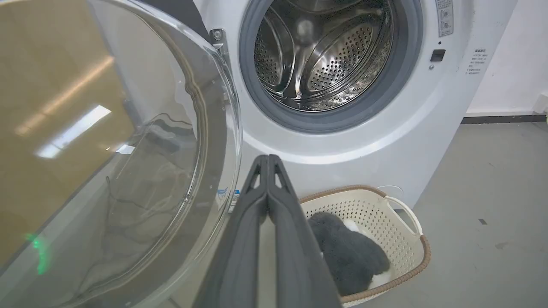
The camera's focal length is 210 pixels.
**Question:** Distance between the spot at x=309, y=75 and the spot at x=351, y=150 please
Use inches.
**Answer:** Best guess: 15.5 inches.

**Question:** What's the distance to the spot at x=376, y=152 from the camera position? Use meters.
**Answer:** 0.500 meters from the camera.

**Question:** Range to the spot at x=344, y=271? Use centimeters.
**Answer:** I'd say 43.3 centimeters.

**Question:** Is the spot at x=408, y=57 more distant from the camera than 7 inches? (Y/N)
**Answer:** Y.

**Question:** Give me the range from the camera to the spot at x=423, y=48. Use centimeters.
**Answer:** Somewhere near 37.5 centimeters.

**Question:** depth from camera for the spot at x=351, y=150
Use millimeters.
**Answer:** It's about 516 millimeters away.

